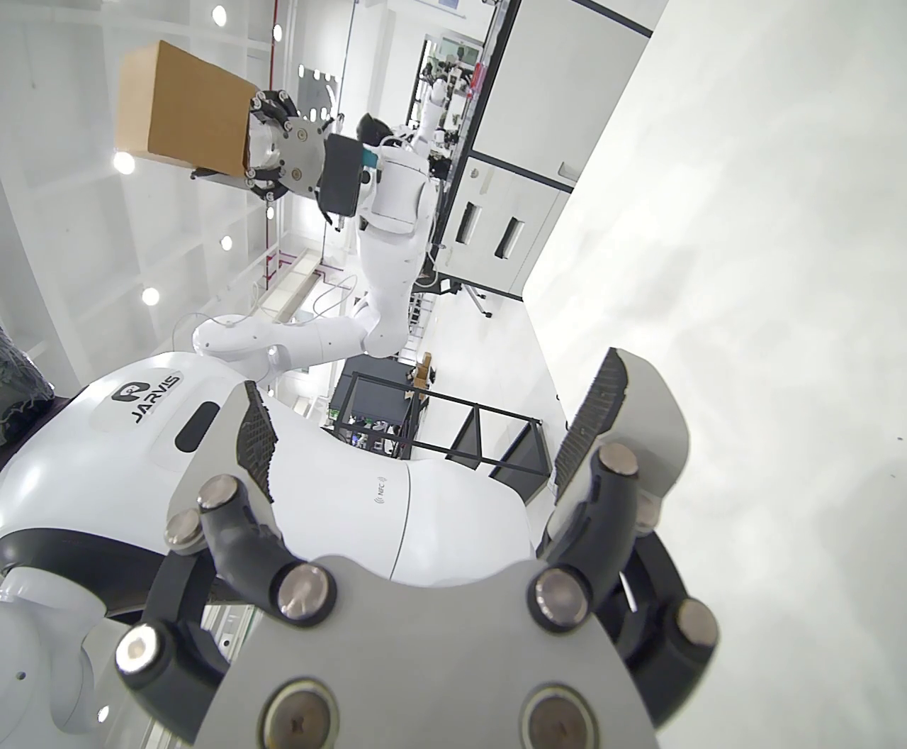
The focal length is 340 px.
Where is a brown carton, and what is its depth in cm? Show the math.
Position in the image: (181, 110)
Opposite edges: (119, 93), (248, 118)
Apparent size = √((248 - 119)² + (118 - 93)²) = 131 px
Actual size ≈ 10.1 cm
Depth = focal length × actual size / apparent size = 340 × 10.1 / 131 = 26.2 cm
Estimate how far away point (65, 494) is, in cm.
29.0
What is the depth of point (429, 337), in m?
6.235
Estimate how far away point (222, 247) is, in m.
5.669
